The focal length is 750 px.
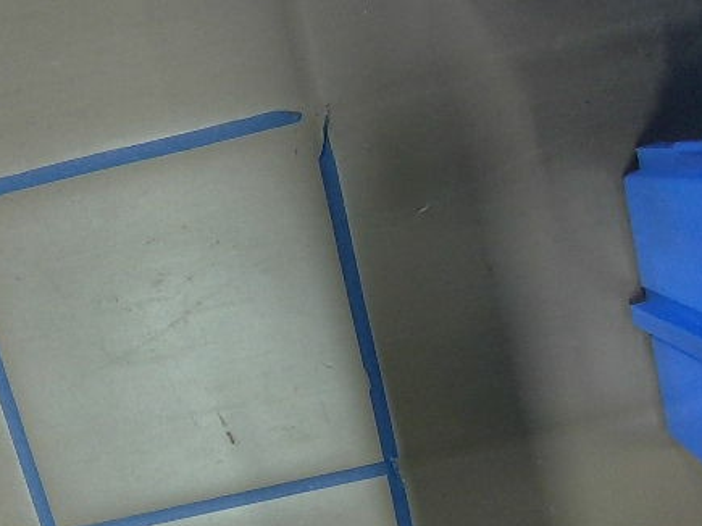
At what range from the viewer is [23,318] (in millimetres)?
476

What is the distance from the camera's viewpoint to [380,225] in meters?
0.478

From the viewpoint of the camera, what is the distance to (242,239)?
0.476 metres

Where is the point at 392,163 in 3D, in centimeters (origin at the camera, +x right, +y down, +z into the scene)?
(2.6, -6.2, 47.3)

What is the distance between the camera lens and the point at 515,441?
50.5cm

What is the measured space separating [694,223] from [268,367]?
263 mm

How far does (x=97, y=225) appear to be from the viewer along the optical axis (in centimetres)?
46.9

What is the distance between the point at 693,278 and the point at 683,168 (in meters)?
0.060

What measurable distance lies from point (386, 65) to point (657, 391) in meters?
0.277

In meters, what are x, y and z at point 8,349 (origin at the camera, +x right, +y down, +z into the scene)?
(-0.226, 0.057, 0.478)

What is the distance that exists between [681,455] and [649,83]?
0.807 ft

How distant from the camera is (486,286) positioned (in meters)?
0.488

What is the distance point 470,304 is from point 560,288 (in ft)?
0.192

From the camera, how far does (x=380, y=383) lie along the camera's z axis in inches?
19.46

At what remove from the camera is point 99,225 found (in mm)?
469

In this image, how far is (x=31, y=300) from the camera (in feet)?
1.556

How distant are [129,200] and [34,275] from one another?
0.263 ft

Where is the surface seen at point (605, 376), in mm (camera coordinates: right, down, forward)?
(168, 76, 501)
